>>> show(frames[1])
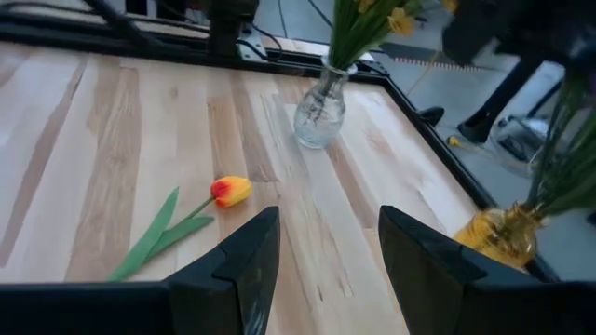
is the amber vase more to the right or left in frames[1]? Right
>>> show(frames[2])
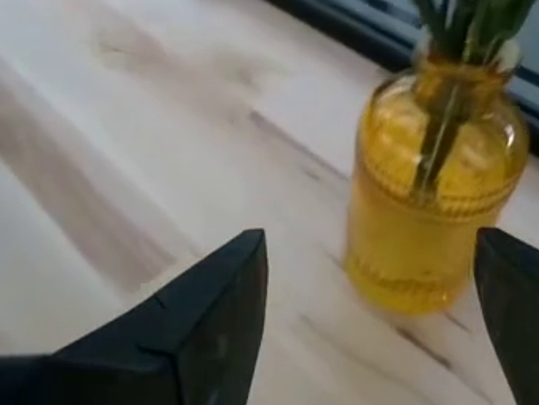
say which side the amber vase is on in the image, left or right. Right
